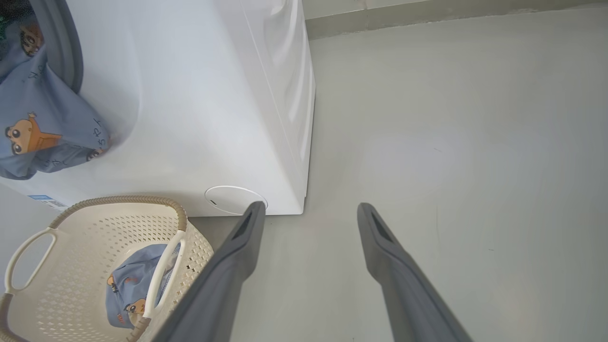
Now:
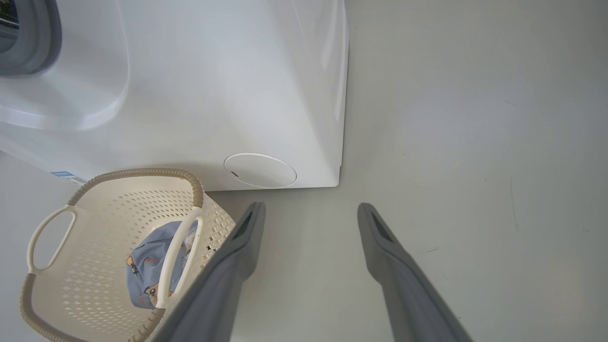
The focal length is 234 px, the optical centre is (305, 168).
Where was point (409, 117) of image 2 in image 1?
[362, 157]
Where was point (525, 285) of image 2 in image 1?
[445, 294]
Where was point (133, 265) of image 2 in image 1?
[113, 284]
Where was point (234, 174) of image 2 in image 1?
[213, 202]
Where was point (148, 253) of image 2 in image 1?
[128, 273]
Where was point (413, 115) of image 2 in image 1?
[365, 156]
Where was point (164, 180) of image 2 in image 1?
[148, 206]
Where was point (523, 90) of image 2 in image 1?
[448, 140]
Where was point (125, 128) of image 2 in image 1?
[121, 160]
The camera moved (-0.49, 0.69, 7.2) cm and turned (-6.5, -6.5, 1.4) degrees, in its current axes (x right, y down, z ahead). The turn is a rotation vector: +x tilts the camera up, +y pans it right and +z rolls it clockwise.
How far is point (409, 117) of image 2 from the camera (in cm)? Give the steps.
In image 1: (362, 157)
Lens distortion: small
Corrected for the turn = (362, 157) rotated by (6.5, 6.5, -1.4) degrees = (391, 127)
Parallax in x = 391 - 409 = -18 px
Pixels from centre = 391 - 305 = 86 px
Depth = (focal length * move right - pixels from centre * move ahead) / parallax = (234 * (-0.49) - 86 * 7.2) / (-18) = (-114.66 - 619.2) / (-18) = -733.86 / (-18) = 40.8 cm
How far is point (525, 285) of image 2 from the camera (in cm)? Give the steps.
In image 1: (445, 294)
Lens distortion: too large to triangulate
Depth: about 25.4 cm
